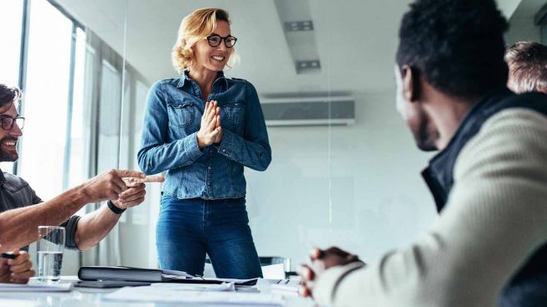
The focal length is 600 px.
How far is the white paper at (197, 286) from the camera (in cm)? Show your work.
Edges: (151, 286), (234, 286)
Actual size: about 17.9 cm
Apparent size = 234 - 151 = 83 px
Depth = focal length * actual size / apparent size = 600 * 17.9 / 83 = 129.4 cm
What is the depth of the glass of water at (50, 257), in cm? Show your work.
Edges: (51, 226), (49, 281)
Actual size: about 13.7 cm
Apparent size = sqrt((51 - 49)^2 + (281 - 226)^2) = 55 px
Depth = focal length * actual size / apparent size = 600 * 13.7 / 55 = 149.5 cm
